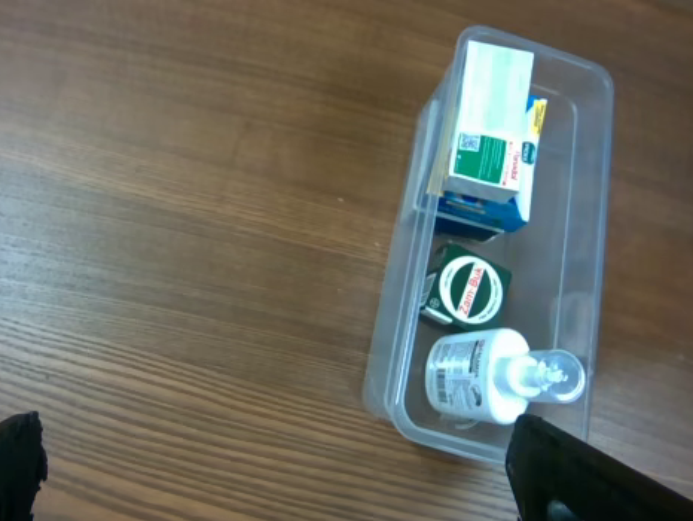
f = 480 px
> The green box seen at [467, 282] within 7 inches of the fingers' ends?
no
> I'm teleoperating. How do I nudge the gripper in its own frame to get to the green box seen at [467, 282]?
right: 6.1 inches, down: 4.4 inches, forward: 11.1 inches
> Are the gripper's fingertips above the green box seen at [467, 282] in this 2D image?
no
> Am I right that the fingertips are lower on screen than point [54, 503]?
no
